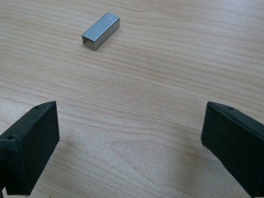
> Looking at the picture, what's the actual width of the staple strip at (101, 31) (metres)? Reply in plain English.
To fit around the staple strip at (101, 31), the fingers should spread 0.015m.
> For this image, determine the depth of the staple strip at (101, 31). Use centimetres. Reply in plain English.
From where the picture was taken, the staple strip at (101, 31) is about 14.0cm away.
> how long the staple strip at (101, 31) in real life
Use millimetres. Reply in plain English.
In real life, the staple strip at (101, 31) is about 37mm long.
